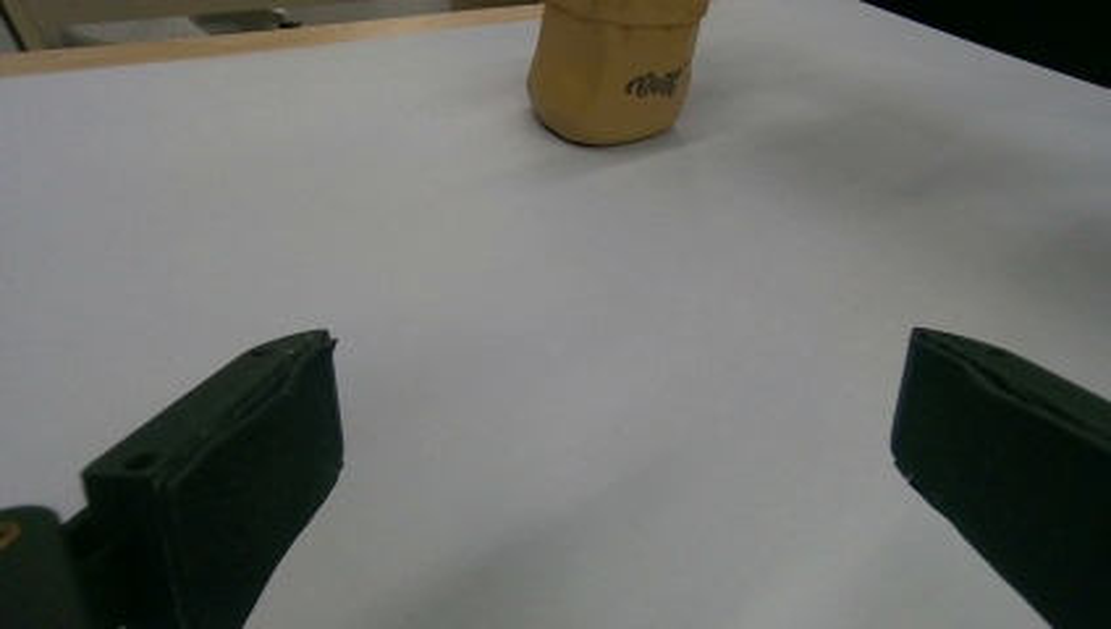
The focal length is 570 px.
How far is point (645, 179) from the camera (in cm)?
27.3
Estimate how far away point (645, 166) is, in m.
0.283
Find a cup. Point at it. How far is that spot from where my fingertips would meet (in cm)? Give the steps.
Where the fingertips would meet: pixel (607, 347), depth ≈ 11.2 cm
Cup: pixel (609, 79), depth ≈ 26.4 cm
Ahead = object depth - fingertip depth = 26.4 - 11.2 = 15.2 cm
Right of the fingertips ≈ 1.5 cm
Down from the fingertips ≈ -11.6 cm
Distance = √(ahead² + right² + down²) = √(15.2² + 1.5² + (-11.6)²) = 19.2 cm
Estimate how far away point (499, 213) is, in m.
0.239
